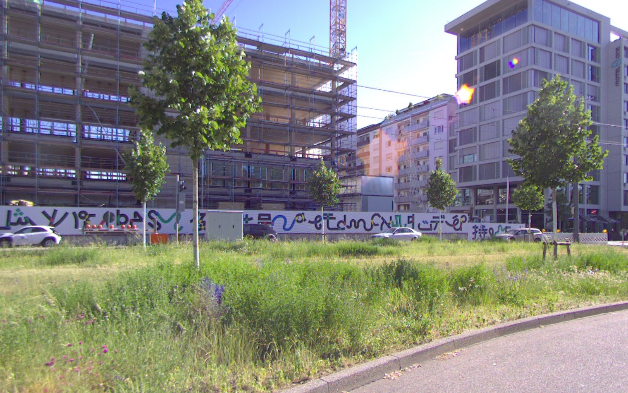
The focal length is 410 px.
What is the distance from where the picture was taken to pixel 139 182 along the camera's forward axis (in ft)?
65.8

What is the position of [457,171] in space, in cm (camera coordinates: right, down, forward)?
(2494, -403, 7142)

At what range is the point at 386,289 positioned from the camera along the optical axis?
23.0 ft

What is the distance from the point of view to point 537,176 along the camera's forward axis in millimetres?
11713

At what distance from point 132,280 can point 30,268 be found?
8.75 meters

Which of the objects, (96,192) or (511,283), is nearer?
(511,283)

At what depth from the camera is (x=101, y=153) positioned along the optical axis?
1674 inches

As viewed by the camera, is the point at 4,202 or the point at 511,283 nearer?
the point at 511,283

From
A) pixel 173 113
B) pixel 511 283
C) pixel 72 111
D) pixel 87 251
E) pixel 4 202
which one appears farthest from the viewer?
pixel 72 111

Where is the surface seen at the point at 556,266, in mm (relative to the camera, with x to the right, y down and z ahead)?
(5418, 1508, 9085)

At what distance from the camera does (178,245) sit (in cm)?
1960

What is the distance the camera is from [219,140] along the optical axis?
280 inches

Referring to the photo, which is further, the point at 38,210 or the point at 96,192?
the point at 96,192

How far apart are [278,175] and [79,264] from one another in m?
33.6

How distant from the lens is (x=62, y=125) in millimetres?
44194

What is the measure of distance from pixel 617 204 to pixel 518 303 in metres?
74.9

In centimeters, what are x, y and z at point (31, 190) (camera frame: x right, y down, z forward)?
(-2453, -47, 3517)

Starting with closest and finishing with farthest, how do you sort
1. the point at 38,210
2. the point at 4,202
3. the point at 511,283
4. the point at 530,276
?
the point at 511,283, the point at 530,276, the point at 38,210, the point at 4,202

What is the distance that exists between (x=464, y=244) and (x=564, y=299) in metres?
19.2

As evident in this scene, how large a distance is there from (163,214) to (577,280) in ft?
102

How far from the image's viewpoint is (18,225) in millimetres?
29141

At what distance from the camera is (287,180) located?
4760cm

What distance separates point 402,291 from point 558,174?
737 cm
